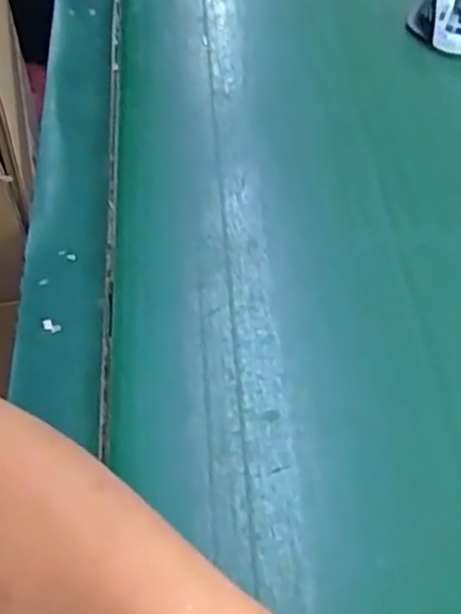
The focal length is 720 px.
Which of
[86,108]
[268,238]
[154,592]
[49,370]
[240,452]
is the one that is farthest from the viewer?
[86,108]

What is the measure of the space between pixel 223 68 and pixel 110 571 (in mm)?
394

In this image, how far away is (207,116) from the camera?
20.41 inches

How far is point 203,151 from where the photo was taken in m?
0.501

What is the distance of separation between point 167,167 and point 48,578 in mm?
299

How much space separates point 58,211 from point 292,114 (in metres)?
0.189

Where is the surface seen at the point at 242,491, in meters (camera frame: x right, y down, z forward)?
(0.006, 0.090, 0.355)

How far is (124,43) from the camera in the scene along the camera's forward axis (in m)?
0.574

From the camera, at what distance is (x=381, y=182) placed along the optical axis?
1.601 feet

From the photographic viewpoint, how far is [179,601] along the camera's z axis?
0.278 m

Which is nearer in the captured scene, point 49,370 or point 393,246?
point 49,370

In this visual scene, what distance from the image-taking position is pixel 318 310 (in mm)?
429

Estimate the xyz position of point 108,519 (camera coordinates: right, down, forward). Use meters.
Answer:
(-0.050, 0.087, 0.298)

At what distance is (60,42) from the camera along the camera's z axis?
55.7cm

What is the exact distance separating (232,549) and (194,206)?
22.4cm

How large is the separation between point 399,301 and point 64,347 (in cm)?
20.1

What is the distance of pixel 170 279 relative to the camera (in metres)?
0.435

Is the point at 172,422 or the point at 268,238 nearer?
the point at 172,422

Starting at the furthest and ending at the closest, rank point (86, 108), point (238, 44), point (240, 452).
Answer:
point (238, 44)
point (86, 108)
point (240, 452)

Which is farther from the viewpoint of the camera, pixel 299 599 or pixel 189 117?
pixel 189 117

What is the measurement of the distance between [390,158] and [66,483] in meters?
0.319

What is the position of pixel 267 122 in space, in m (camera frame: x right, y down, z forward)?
(0.027, -0.135, 0.523)

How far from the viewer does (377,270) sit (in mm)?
452
